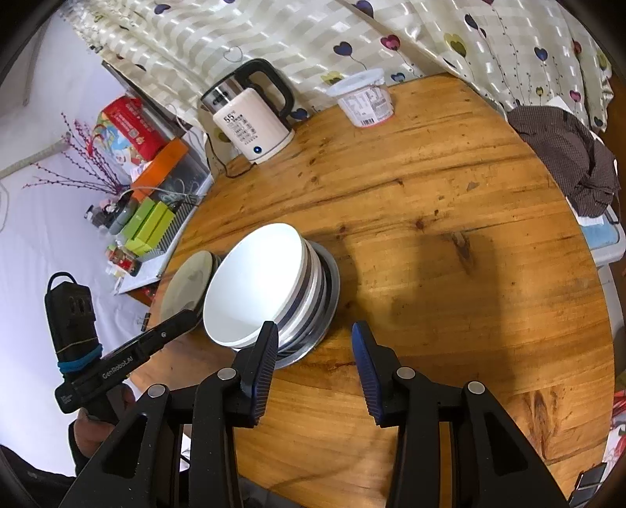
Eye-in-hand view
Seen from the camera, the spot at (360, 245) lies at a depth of 0.249 m.
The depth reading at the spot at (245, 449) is 0.184 m.
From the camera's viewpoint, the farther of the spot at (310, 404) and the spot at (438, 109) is the spot at (438, 109).
